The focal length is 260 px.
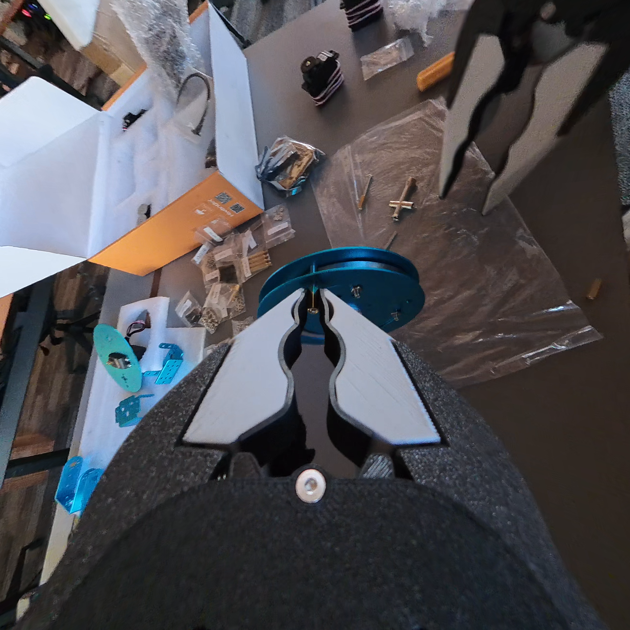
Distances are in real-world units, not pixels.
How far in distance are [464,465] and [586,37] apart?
0.766 feet

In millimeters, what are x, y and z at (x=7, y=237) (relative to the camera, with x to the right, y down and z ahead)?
(-607, -154, 522)

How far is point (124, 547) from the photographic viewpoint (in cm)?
4.4

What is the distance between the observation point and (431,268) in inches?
10.42

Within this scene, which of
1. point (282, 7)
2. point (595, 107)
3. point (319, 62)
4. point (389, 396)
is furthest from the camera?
point (282, 7)

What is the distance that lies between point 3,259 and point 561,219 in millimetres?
683

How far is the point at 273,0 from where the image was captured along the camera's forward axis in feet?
5.669

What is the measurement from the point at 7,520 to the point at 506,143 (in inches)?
140.70

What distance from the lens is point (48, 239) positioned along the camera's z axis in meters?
0.469

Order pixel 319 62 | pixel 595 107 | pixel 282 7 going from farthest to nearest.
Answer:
pixel 282 7 > pixel 319 62 > pixel 595 107

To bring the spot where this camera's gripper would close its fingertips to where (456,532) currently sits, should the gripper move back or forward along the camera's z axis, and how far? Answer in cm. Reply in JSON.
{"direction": "back", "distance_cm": 10.7}

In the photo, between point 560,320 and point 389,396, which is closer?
point 389,396

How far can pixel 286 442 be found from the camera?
0.248ft

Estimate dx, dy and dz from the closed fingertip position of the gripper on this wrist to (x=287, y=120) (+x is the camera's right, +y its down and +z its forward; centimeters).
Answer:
(-4.1, -27.7, 24.3)

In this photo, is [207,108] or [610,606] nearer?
[610,606]

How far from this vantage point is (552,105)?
162 mm

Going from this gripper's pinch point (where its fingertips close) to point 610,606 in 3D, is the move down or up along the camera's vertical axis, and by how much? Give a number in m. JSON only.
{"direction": "down", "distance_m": 0.207}

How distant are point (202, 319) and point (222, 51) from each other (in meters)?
0.398

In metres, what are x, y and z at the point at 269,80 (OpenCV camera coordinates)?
(-0.074, -0.381, 0.431)

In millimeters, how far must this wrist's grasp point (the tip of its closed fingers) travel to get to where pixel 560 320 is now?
207

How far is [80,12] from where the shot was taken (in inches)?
71.79

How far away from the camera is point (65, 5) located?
68.85 inches

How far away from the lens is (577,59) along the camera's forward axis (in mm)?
148

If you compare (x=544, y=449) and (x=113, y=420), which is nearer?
(x=544, y=449)

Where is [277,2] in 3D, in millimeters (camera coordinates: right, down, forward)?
(-245, -2018, 1707)

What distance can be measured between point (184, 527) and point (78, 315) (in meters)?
2.246

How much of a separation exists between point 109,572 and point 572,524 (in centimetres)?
28.4
